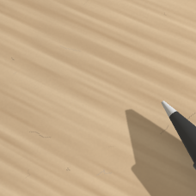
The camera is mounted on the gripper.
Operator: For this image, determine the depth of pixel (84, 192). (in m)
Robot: 0.178m
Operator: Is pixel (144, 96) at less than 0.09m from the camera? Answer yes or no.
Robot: no
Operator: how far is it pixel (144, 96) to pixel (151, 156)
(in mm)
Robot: 21mm
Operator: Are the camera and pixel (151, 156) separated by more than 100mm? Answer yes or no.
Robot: yes
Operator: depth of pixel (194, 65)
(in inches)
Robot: 7.3in
